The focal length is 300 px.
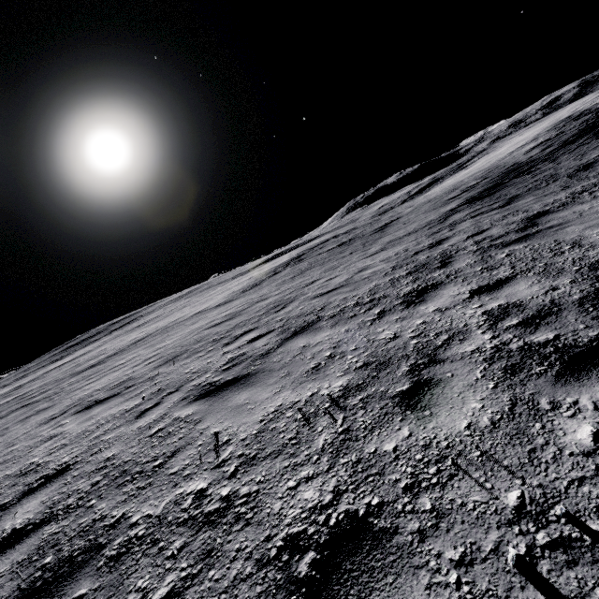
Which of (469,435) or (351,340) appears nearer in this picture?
(469,435)

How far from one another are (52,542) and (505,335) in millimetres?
4339

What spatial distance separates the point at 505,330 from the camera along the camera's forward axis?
282 centimetres

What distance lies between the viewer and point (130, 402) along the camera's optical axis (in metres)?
5.51

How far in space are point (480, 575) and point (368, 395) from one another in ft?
4.95

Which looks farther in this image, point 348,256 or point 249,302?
point 348,256

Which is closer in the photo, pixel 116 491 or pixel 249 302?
pixel 116 491

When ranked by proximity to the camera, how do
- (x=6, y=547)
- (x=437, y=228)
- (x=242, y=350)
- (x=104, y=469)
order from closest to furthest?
(x=6, y=547)
(x=104, y=469)
(x=242, y=350)
(x=437, y=228)

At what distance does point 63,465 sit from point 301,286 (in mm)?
7644

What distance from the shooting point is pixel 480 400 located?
2.12 metres

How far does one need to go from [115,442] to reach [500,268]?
5966 millimetres

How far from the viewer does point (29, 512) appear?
3164 mm

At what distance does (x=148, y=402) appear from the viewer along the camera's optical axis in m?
5.05

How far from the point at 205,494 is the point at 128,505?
82 cm

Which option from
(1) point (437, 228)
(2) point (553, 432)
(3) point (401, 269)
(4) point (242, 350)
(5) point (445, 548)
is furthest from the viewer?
(1) point (437, 228)

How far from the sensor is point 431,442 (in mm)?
1938

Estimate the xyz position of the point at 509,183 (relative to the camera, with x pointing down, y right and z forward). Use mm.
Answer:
(-4806, 8737, 12453)

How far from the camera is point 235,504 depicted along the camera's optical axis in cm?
212

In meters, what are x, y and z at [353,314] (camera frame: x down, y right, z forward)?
(0.26, 0.92, 5.12)

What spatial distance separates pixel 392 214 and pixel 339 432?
21973 mm

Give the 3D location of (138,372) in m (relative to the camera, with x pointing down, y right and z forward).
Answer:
(1.92, -4.28, 7.94)

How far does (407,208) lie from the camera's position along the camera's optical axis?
21672mm

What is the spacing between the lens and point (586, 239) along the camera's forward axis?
422 cm
